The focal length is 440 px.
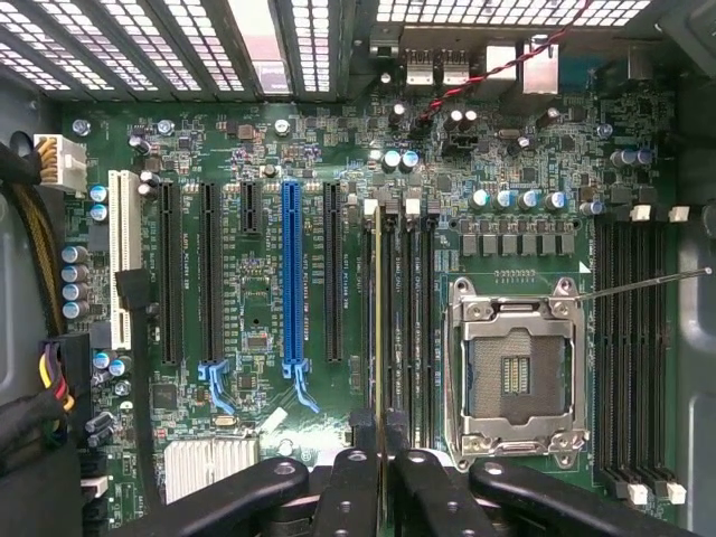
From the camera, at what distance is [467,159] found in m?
0.23

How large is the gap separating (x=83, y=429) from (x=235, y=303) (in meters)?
0.10

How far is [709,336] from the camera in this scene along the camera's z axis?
0.736 ft

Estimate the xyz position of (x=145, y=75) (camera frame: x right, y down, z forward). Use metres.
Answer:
(-0.093, -0.088, 0.193)

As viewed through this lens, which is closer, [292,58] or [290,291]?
[292,58]

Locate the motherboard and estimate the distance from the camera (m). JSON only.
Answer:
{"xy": [257, 324], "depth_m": 0.226}

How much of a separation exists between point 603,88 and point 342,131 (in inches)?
5.49

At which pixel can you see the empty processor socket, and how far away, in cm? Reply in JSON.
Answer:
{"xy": [516, 375], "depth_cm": 23.1}

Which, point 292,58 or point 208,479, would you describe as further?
point 208,479

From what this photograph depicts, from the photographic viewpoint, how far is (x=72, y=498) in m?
0.20

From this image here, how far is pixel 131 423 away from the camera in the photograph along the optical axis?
0.736 ft

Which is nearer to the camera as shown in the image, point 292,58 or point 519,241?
point 292,58

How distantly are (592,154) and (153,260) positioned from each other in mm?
237

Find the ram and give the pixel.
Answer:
(379,320)

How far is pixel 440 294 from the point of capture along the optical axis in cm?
23.0

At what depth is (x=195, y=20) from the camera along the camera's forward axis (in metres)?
0.15

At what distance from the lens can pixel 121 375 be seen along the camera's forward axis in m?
0.22

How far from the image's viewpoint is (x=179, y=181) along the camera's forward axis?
223 millimetres

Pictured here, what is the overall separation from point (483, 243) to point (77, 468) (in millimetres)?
222

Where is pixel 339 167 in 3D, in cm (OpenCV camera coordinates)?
(-0.9, -5.5, 22.7)
